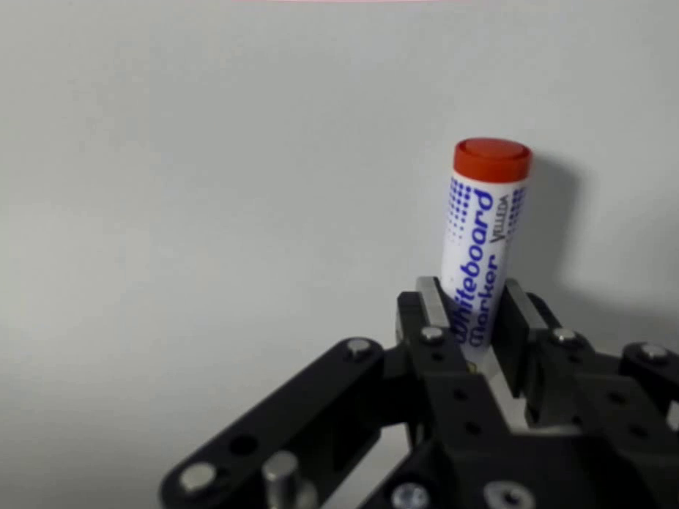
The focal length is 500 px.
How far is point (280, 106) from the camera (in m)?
0.150
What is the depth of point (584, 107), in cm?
14.8
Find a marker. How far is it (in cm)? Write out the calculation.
Position in the image: (481, 242)
Opposite edges: (443, 244), (507, 253)
Apparent size = √((507 - 443)² + (253 - 244)²) = 65 px
Actual size ≈ 1.8 cm
Distance from the camera = focal length × actual size / apparent size = 500 × 1.8 / 65 = 13.8 cm
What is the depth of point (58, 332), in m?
0.207
